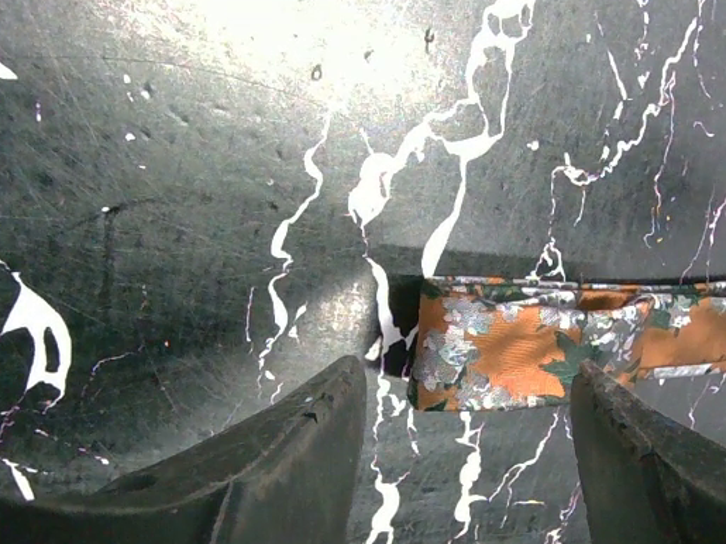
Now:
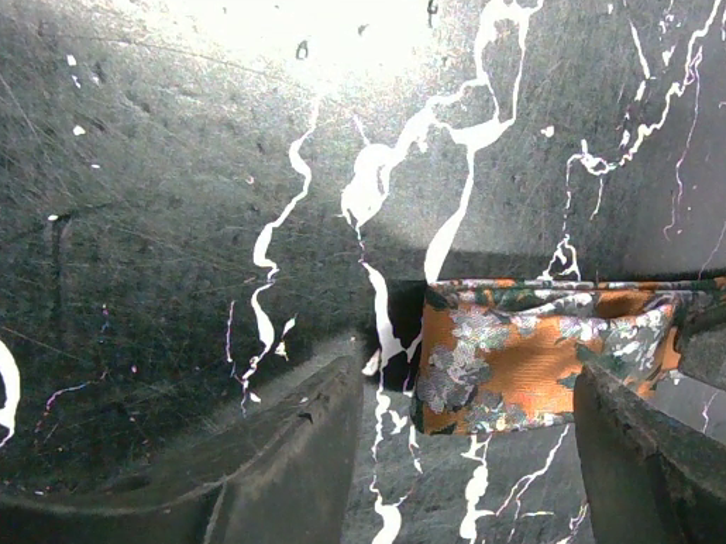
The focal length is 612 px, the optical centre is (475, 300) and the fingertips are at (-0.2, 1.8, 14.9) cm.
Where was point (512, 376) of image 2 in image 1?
[497, 359]
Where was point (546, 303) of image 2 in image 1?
[531, 298]
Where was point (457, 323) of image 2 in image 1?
[448, 309]
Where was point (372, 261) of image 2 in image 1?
[375, 256]
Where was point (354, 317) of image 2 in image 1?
[358, 306]
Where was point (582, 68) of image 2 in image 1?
[564, 90]
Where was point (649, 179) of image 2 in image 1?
[628, 191]
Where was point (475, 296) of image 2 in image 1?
[467, 290]
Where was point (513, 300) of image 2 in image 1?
[502, 295]
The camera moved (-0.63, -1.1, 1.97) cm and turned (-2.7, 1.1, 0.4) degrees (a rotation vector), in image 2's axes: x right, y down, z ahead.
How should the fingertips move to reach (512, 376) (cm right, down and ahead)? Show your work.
Match in image 1: (497, 359)
Lens distortion: small
With the camera's turn undone = (497, 359) rotated by (2.7, -1.1, -0.4) degrees = (485, 330)
Disparity in y = 330 - 376 = -46 px
Pixels from centre = 330 - 300 = 30 px
Depth = (focal length * move down - pixels from centre * move ahead) / disparity = (612 * (-1.1) - 30 * 1.97) / (-46) = (-673.2 - 59.1) / (-46) = -732.3 / (-46) = 15.9 cm
Right of the camera = (x - centre x) * depth / focal length = (512 - 475) * 15.9 / 612 = 1.0 cm
Down from the camera = (y - centre y) * depth / focal length = (376 - 300) * 15.9 / 612 = 2.0 cm
From the fingertips = (right, down, depth) - fingertips = (1.0, 2.0, 15.9) - (-0.2, 1.8, 14.9) = (1.2, 0.2, 1.0) cm
If I closed now, would that point be between the fingertips? yes
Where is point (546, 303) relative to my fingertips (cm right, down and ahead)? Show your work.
Match in image 1: (531, 298)
Lens distortion: small
With the camera's turn undone = (531, 298) rotated by (2.7, -1.1, -0.4) degrees = (519, 269)
Disparity in y = 269 - 303 = -34 px
Pixels from centre = 269 - 300 = -31 px
Depth = (focal length * move down - pixels from centre * move ahead) / disparity = (612 * (-1.1) - (-31) * 1.97) / (-34) = (-673.2 - (-61.07)) / (-34) = -612.13 / (-34) = 18.0 cm
Right of the camera = (x - centre x) * depth / focal length = (546 - 475) * 18.0 / 612 = 2.1 cm
Down from the camera = (y - centre y) * depth / focal length = (303 - 300) * 18.0 / 612 = 0.1 cm
From the fingertips = (right, down, depth) - fingertips = (2.1, 0.1, 18.0) - (-0.2, 1.8, 14.9) = (2.3, -1.7, 3.1) cm
If I closed now, would that point be between the fingertips? no
